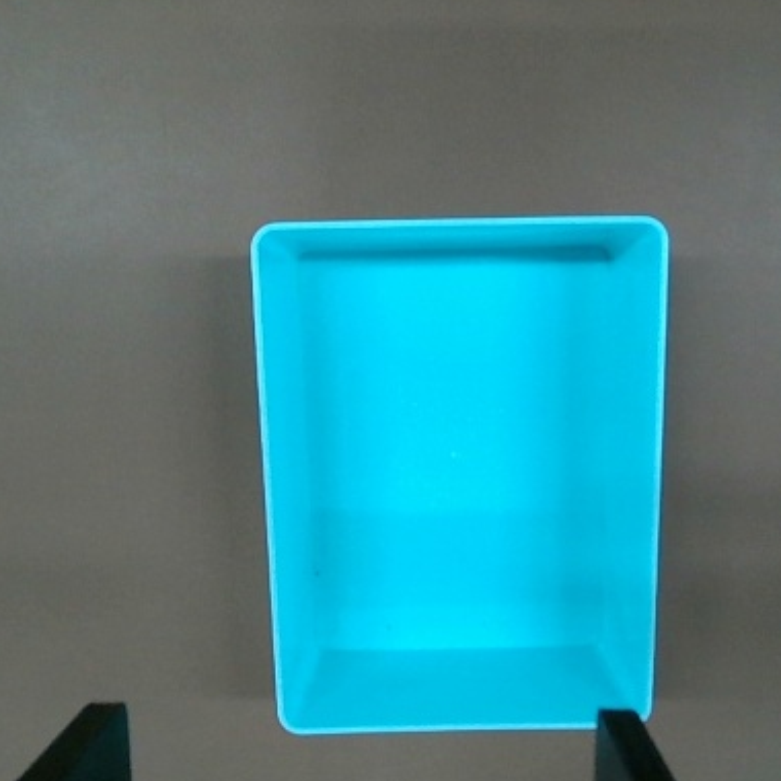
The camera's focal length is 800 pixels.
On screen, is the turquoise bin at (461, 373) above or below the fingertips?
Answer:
Above.
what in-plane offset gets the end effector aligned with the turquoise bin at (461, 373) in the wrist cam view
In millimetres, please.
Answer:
Right 42 mm and up 58 mm.
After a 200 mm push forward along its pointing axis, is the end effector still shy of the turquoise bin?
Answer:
Yes.
